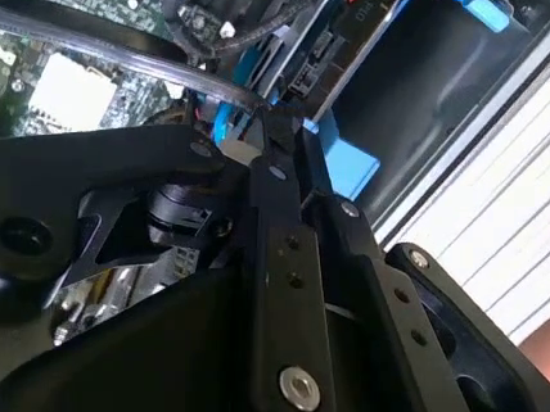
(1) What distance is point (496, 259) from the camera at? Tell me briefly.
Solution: From where the picture was taken, point (496, 259) is about 0.433 meters away.
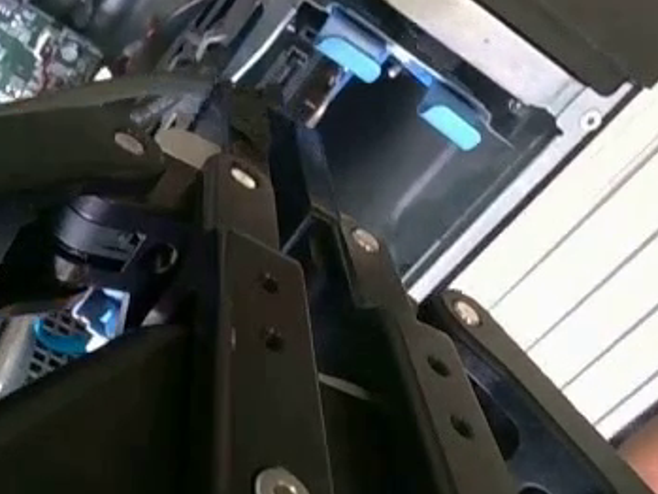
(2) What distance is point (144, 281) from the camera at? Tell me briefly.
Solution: From where the picture was taken, point (144, 281) is about 0.108 meters away.
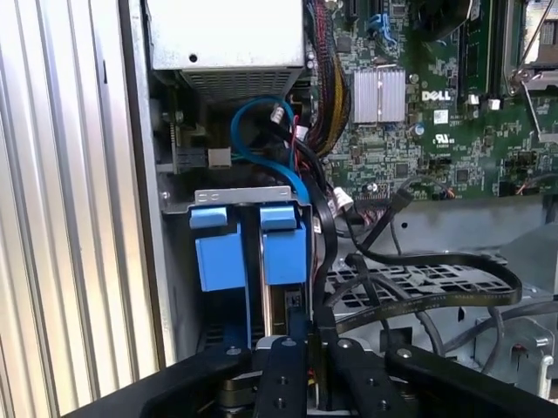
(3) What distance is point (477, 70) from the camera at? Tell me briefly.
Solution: From where the picture was taken, point (477, 70) is about 0.274 meters away.
